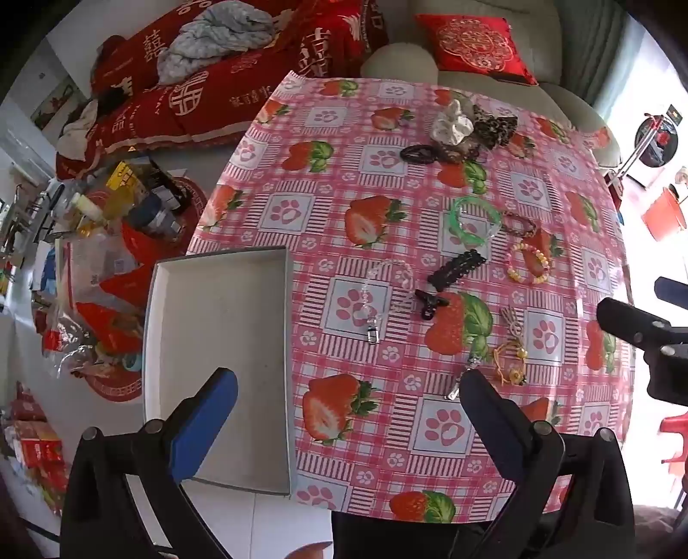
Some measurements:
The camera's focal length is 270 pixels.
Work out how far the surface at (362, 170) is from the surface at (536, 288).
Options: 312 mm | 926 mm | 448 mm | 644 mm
312 mm
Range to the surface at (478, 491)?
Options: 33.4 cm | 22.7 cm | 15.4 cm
22.7 cm
